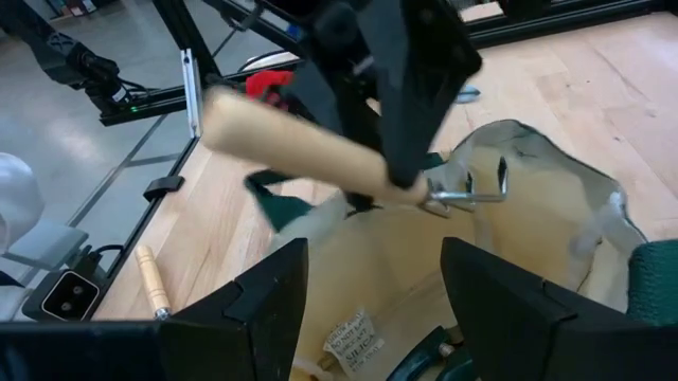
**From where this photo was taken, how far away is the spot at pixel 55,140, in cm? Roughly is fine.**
302 centimetres.

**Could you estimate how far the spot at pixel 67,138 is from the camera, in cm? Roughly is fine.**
298 centimetres.

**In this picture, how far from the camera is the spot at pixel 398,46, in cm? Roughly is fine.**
13 centimetres.

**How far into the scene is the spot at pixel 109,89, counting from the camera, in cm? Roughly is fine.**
68 centimetres.

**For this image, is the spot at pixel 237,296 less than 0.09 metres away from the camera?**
Yes.

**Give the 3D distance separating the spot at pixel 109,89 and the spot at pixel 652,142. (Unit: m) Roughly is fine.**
0.85 metres.

